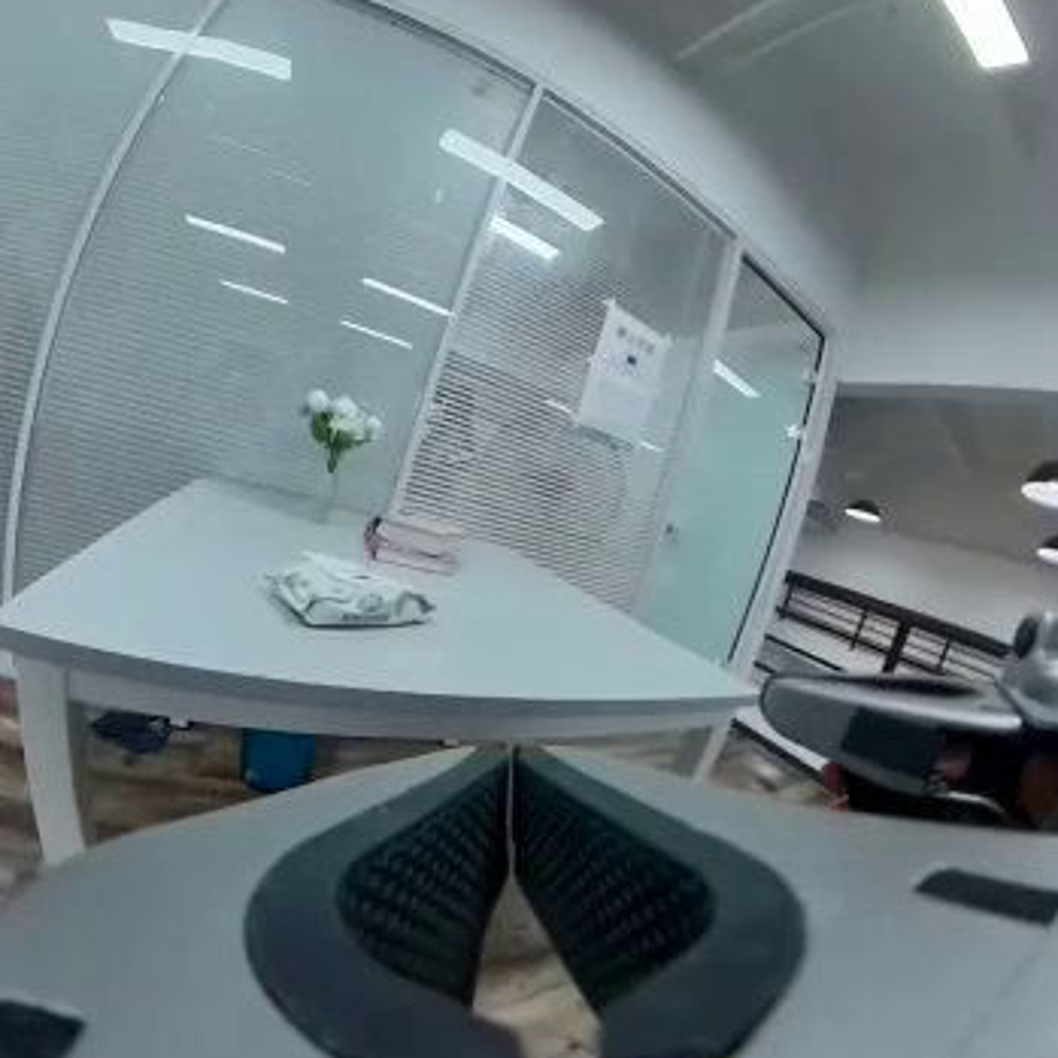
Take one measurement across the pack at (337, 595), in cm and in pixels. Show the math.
Physical span ≈ 21.0 cm
Edges: (269, 578), (428, 618)
Span in pixels = √((428 - 269)² + (618 - 578)²) = 164 px
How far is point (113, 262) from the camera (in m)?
0.918
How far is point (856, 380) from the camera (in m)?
2.301
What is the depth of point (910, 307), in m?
2.018
